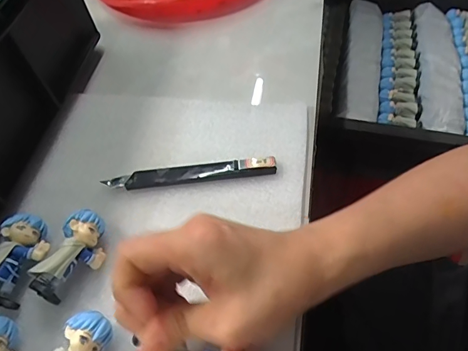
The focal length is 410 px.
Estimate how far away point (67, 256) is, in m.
0.27
